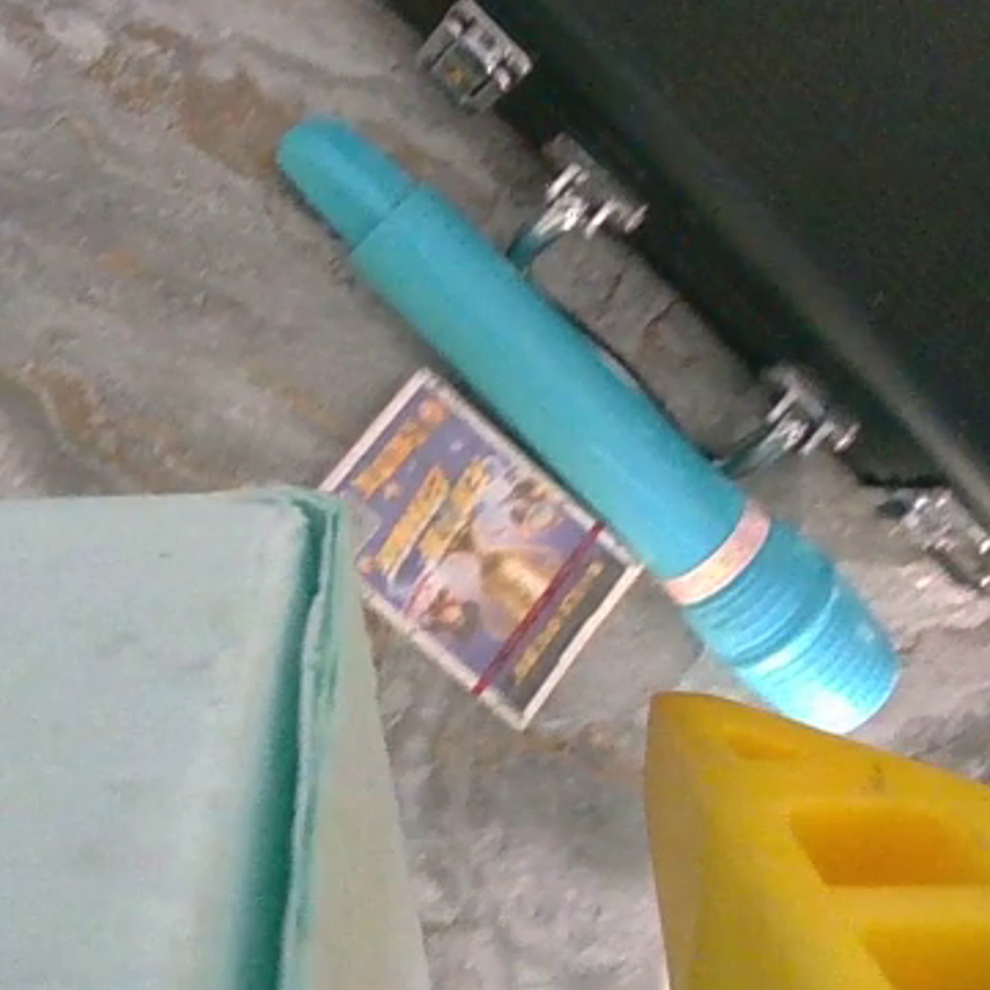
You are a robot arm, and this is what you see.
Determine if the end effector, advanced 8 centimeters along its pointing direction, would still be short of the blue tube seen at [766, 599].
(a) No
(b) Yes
(b) Yes
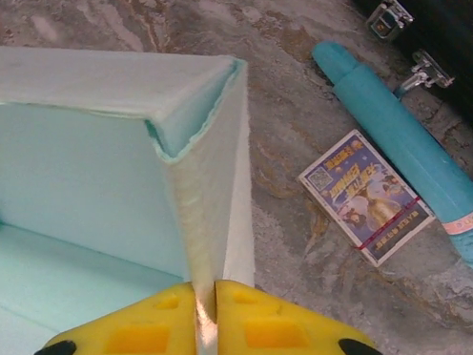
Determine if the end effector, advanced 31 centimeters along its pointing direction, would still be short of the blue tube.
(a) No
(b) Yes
(a) No
